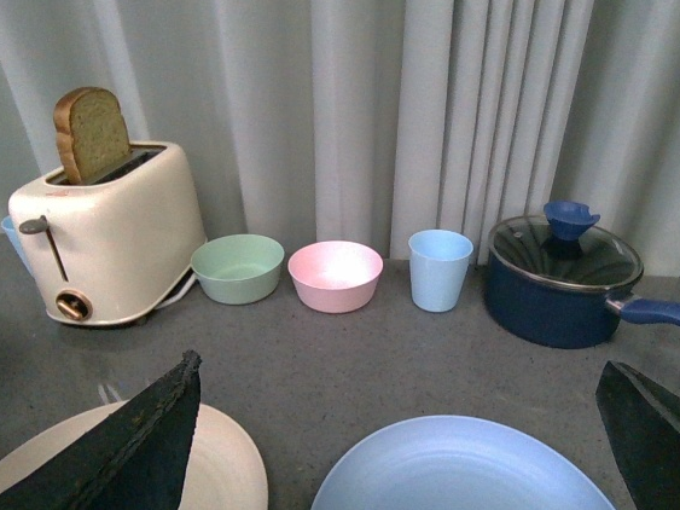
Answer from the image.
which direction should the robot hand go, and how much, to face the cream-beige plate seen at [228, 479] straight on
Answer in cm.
left by 10.5, down by 25.4
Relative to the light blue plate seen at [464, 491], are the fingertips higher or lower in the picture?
higher
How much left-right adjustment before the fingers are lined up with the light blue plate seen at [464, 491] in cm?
right by 7.6
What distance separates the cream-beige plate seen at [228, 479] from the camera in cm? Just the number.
36.6
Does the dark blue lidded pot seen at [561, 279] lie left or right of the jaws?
right
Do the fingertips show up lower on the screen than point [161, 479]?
no
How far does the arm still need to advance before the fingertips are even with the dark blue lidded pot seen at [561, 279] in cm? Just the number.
34.2
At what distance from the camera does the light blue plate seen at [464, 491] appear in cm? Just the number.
37.3
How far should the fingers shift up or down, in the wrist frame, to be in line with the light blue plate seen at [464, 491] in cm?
down by 26.8
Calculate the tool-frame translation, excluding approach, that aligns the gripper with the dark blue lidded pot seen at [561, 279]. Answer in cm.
right by 20.0, down by 18.6
